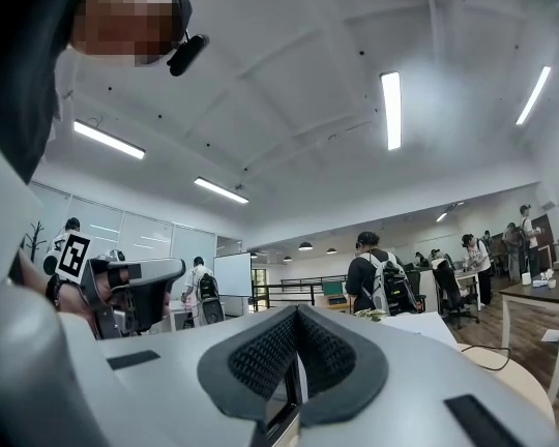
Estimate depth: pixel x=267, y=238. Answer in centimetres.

439 cm.

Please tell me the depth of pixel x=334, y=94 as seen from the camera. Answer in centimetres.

206 cm.

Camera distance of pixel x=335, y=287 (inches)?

113 in.

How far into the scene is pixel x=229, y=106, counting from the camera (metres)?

2.31 m.

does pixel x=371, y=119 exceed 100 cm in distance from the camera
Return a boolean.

True

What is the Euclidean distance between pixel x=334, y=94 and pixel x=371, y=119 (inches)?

35 in.

